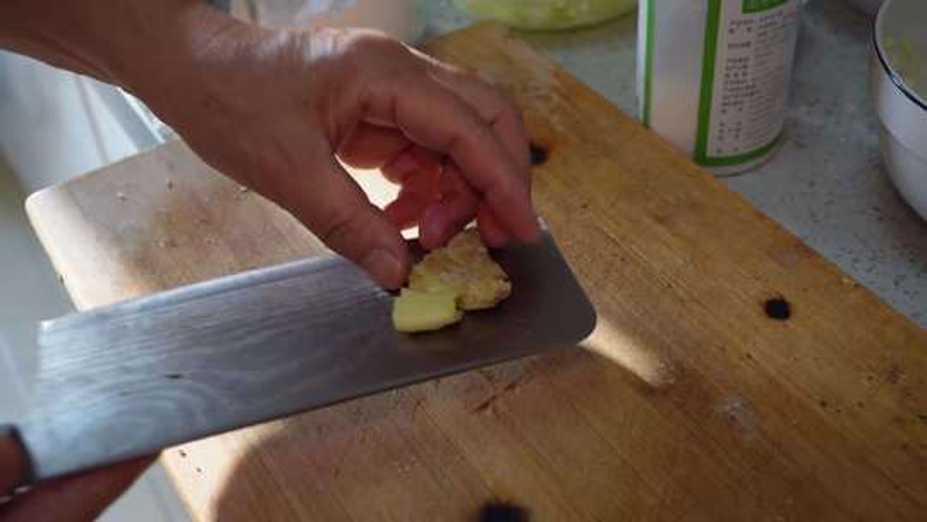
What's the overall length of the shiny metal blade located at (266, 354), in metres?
0.190 m.

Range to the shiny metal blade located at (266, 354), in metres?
0.509 m.

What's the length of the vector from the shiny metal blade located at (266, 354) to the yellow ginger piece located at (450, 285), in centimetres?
6.5 cm.

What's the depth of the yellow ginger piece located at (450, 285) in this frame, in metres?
0.519 m.

